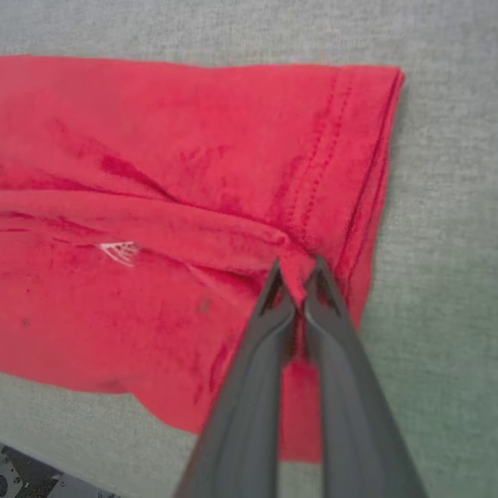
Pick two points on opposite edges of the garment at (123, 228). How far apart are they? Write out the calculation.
Actual size ~ 13.1 cm
Opposite edges: (119, 392), (129, 61)
Apparent size = sqrt((129 - 119)**2 + (392 - 61)**2) = 331 px
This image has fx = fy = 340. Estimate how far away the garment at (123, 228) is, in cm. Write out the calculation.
Depth = focal length * actual size / apparent size = 340 * 13.1 / 331 = 13.5 cm
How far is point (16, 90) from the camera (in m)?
0.142
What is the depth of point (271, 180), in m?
0.111
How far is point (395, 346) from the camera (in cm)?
10.2
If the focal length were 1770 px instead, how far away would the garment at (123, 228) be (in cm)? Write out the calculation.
Depth = focal length * actual size / apparent size = 1770 * 13.1 / 331 = 70.1 cm
